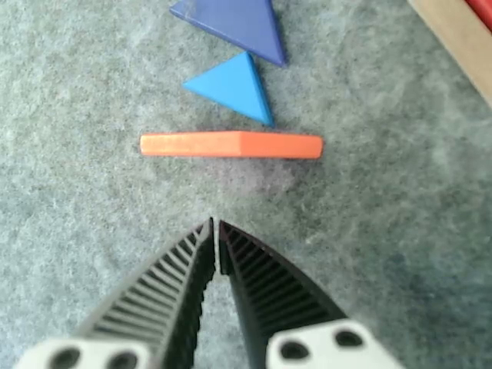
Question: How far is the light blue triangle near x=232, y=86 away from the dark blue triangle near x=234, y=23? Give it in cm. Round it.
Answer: 3 centimetres or so.

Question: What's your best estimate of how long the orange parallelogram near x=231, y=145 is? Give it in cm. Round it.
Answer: Best guess, 8 centimetres.

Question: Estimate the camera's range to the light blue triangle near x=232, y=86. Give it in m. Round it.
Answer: Roughly 0.17 metres.

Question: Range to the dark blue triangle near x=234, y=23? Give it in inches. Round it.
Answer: Somewhere near 7 inches.

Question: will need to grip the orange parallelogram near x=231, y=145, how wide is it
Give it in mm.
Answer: Looks like 10 millimetres.

